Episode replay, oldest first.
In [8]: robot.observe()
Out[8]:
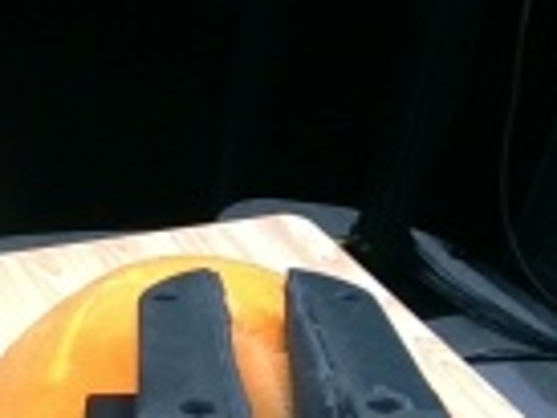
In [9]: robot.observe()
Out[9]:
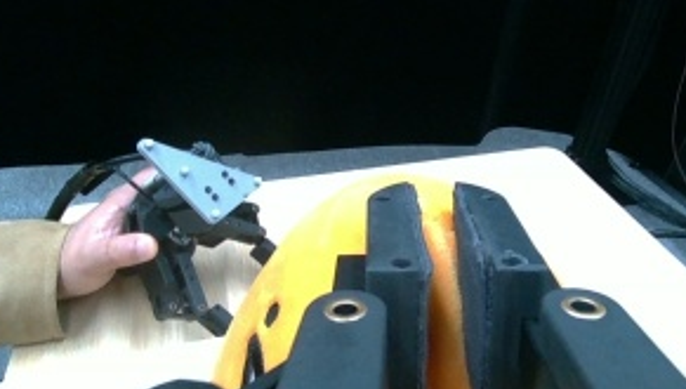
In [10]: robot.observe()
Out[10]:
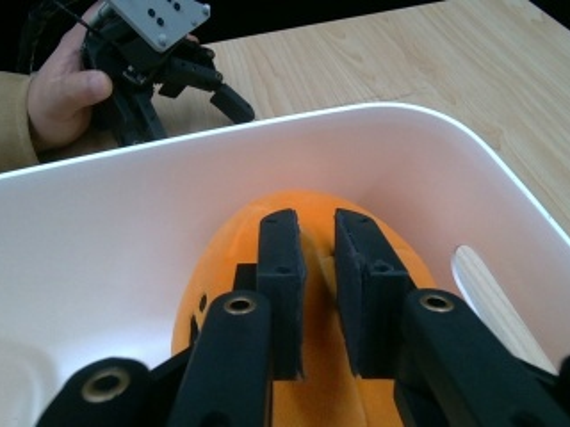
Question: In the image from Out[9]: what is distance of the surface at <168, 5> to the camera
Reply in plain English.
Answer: Roughly 1.14m from the viewpoint.

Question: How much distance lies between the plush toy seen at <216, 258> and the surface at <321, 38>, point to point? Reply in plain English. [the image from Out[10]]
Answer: The distance is about 0.40m.

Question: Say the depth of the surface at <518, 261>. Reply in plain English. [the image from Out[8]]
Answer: Approximately 1.86m.

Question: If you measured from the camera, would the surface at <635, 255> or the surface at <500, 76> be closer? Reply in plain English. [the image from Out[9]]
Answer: The surface at <635, 255> is in front.

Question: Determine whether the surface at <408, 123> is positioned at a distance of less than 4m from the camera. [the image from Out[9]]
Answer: yes

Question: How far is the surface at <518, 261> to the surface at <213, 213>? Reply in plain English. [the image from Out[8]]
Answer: Close to 0.63m.

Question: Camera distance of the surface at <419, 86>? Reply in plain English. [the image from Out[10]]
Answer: The camera is 0.39m from the surface at <419, 86>.

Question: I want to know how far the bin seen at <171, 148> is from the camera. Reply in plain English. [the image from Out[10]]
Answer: About 0.14m.

